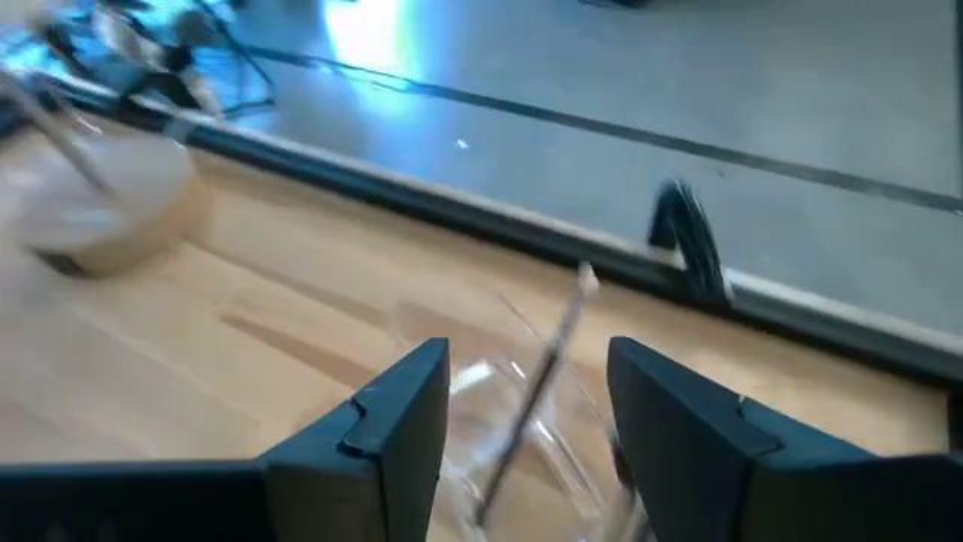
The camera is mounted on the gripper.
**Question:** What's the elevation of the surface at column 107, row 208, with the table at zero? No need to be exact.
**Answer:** 3 centimeters

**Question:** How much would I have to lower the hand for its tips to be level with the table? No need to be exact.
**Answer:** 18 centimeters

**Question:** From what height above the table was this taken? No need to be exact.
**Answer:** 28 centimeters

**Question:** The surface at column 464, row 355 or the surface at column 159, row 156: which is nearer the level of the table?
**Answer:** the surface at column 464, row 355

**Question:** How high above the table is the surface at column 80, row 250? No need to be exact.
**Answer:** 3 centimeters

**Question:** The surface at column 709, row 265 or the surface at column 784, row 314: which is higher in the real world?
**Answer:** the surface at column 709, row 265

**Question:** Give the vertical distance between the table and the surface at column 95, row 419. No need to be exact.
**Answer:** 0 centimeters

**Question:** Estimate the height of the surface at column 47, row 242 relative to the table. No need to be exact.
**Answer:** 3 centimeters

